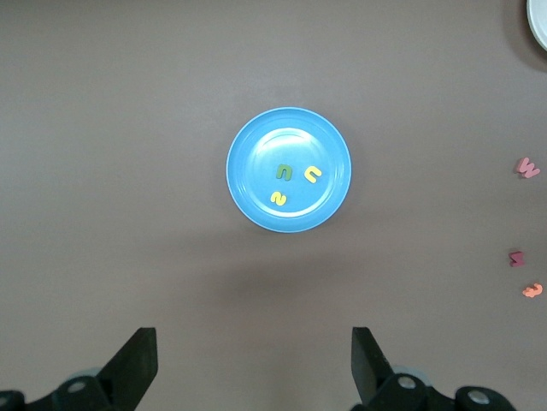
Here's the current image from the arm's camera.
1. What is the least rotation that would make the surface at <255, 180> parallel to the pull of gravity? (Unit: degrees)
84
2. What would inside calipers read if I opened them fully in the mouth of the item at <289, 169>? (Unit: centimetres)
18.7
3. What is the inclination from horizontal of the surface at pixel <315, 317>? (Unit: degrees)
0
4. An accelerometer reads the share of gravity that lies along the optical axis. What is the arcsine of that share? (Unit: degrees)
82
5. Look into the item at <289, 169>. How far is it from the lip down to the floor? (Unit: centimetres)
1.8
